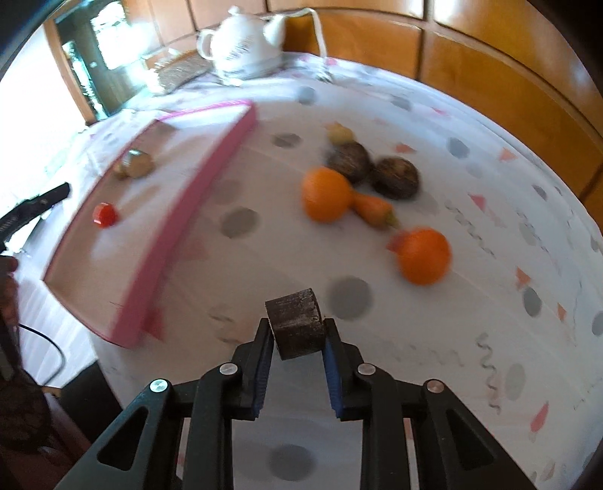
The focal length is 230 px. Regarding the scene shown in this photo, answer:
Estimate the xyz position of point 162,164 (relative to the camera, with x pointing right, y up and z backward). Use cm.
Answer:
(-16.8, 12.4, -23.8)

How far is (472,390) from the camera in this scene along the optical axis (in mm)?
109

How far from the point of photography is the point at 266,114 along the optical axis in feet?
0.883

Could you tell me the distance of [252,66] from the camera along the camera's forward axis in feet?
1.105

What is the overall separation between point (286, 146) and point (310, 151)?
2.8 cm

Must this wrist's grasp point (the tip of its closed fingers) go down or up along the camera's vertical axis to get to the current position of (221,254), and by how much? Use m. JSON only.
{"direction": "up", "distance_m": 0.043}

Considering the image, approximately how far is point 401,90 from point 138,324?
470 millimetres

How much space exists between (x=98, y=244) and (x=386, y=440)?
293 millimetres

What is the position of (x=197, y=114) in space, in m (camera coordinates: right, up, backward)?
(-0.142, 0.214, -0.261)

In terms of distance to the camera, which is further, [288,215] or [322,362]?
[288,215]

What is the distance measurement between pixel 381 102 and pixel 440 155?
0.107 metres

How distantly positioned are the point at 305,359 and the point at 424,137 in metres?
0.283

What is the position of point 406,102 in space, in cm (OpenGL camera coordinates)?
(14.8, 21.6, -23.1)

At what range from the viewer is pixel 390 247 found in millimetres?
165

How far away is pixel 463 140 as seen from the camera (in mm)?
209

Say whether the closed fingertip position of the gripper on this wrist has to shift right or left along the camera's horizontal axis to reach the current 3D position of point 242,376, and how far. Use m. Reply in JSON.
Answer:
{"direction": "left", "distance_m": 0.021}

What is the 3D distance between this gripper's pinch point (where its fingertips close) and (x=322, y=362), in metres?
0.027

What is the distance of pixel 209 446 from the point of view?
0.043m

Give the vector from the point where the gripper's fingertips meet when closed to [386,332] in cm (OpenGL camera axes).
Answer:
(5.7, -0.8, -0.7)

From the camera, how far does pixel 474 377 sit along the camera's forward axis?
11.3 cm

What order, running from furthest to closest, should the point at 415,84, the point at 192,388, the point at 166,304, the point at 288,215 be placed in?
the point at 415,84
the point at 288,215
the point at 166,304
the point at 192,388

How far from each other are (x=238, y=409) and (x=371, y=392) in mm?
44

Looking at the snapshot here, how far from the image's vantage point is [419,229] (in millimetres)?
139

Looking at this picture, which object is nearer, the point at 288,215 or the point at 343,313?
the point at 343,313

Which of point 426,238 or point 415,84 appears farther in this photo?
point 415,84

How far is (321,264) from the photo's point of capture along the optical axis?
6.34 inches

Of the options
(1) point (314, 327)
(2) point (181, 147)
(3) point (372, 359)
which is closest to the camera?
(1) point (314, 327)
